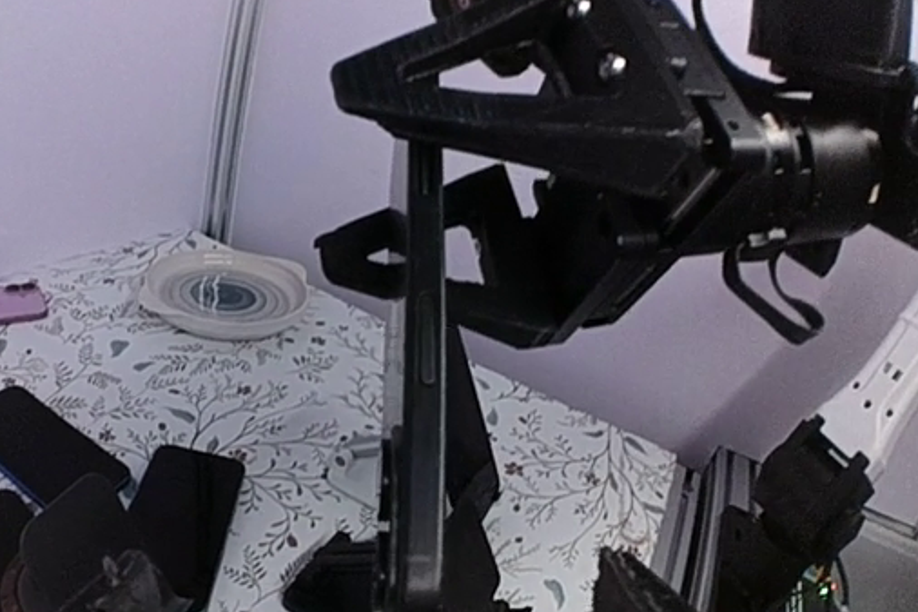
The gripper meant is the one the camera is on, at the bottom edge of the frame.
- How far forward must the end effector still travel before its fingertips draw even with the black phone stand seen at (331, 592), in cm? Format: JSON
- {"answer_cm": 17.1}
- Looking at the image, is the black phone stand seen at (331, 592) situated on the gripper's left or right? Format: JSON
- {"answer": "left"}
